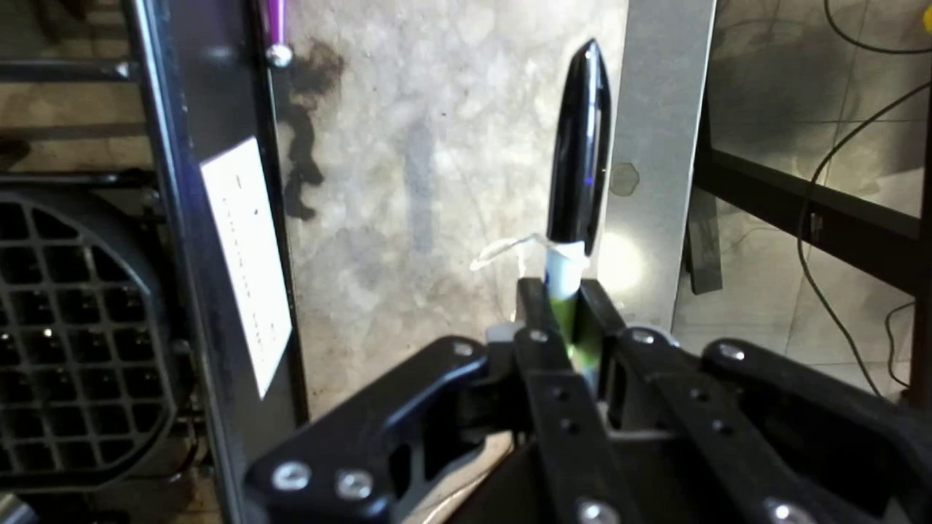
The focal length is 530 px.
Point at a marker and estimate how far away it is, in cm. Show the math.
Location: (584, 124)
Endpoints: (550, 188), (601, 195)
Span in the image = √((601 - 550)² + (195 - 188)²) = 51 px
Physical span ≈ 1.5 cm
Depth = focal length · physical span / span in the image = 530 · 1.5 / 51 = 15.6 cm
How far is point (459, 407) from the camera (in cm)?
11.7
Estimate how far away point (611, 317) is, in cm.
14.2
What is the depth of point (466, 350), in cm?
11.9
